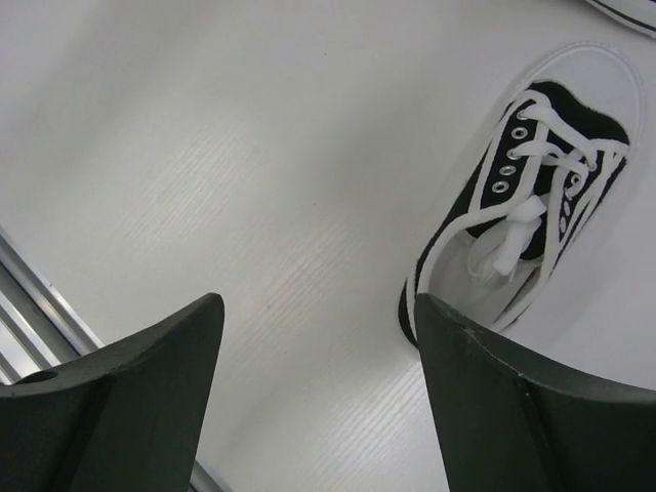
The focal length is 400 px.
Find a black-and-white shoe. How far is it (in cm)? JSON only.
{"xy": [557, 140], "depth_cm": 24.1}
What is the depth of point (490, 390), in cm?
8.4
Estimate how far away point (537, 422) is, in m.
0.065
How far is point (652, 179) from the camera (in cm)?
28.8
